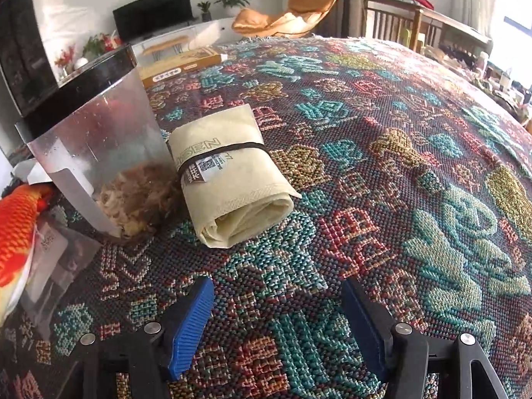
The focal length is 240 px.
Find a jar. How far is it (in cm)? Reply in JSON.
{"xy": [102, 149], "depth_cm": 9.6}
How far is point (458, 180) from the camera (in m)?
0.170
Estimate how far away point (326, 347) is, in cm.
10.6
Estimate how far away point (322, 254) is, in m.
0.138
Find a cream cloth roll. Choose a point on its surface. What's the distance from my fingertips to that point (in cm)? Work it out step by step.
Where the fingertips would meet: at (277, 284), depth ≈ 12.9 cm
Cream cloth roll: at (232, 180), depth ≈ 13.0 cm
Forward = object depth - fingertip depth = 13.0 - 12.9 = 0.1 cm
Right of the fingertips ≈ -2.5 cm
Down from the fingertips ≈ -5.8 cm
Distance = sqrt(forward^2 + right^2 + down^2) = sqrt(0.1^2 + (-2.5)^2 + (-5.8)^2) = 6.3 cm
